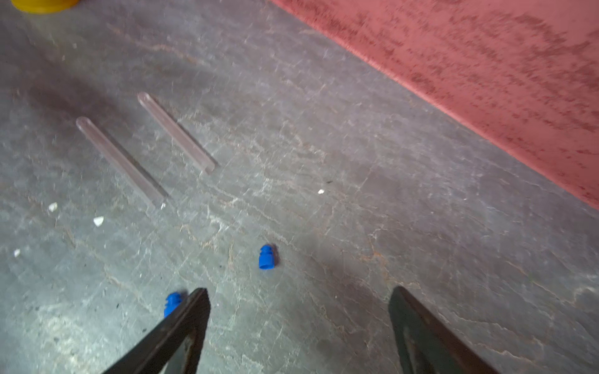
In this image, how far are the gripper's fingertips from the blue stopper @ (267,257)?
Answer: 12.0 cm
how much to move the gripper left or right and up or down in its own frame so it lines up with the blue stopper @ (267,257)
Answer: left by 3.0 cm, down by 6.7 cm
